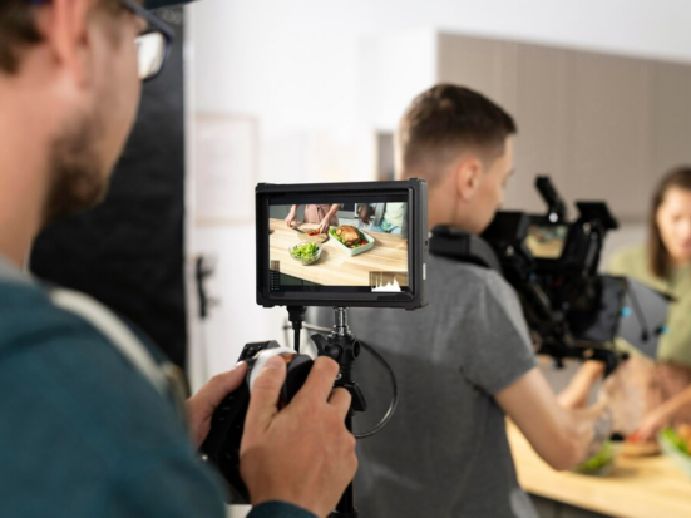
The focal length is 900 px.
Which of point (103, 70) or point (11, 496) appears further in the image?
point (103, 70)

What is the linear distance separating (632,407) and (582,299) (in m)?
1.02

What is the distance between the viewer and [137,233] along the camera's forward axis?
267 cm

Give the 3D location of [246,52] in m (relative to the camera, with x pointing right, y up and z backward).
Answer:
(-0.33, 0.69, -3.02)

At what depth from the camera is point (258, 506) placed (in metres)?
0.53

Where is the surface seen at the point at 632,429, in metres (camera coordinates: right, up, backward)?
(0.68, -0.40, -2.13)

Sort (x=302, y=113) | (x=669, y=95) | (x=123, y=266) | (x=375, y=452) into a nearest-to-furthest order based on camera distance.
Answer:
(x=375, y=452) → (x=123, y=266) → (x=302, y=113) → (x=669, y=95)

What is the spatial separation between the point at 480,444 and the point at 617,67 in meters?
2.77

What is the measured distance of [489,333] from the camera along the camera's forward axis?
40.7 inches

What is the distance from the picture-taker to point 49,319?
0.37m

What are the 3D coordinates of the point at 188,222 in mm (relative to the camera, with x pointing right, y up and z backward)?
(-482, 112, -2781)

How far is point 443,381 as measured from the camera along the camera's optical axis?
1.02 metres

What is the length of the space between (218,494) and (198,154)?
103 inches

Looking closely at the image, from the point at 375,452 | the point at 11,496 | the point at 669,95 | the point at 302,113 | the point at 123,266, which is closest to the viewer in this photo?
the point at 11,496

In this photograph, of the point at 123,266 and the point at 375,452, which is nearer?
the point at 375,452

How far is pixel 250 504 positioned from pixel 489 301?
1.74ft

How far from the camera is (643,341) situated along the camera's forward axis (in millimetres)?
1429

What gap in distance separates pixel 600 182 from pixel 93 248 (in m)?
1.97

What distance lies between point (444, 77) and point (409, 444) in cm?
199

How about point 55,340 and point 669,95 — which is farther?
point 669,95

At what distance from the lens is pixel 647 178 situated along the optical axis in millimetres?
3716

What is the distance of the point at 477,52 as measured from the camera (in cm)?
298

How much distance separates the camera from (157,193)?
106 inches
